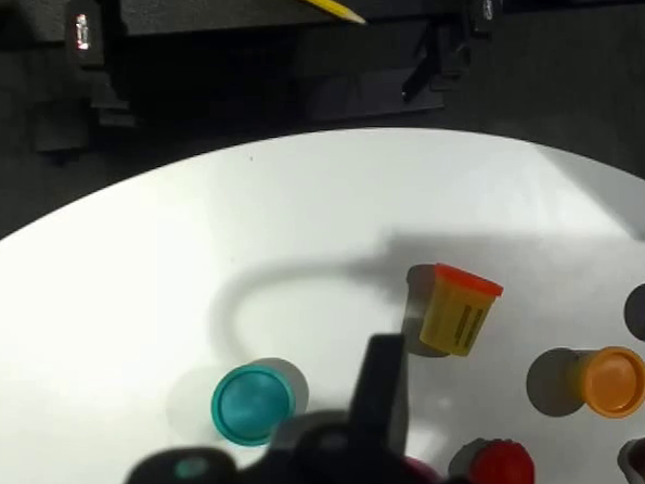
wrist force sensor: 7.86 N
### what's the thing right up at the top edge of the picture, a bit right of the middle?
it looks like the tip of a yellow pencil.

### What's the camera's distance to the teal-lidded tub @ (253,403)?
517mm

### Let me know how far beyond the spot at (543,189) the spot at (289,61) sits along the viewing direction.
445mm

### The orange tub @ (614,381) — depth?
535mm

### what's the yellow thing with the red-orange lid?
it's a small plastic tub, like the kind modelling dough comes in.

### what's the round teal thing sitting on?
it's sitting on the white table.

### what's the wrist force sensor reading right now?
it's reading 7.86 N.

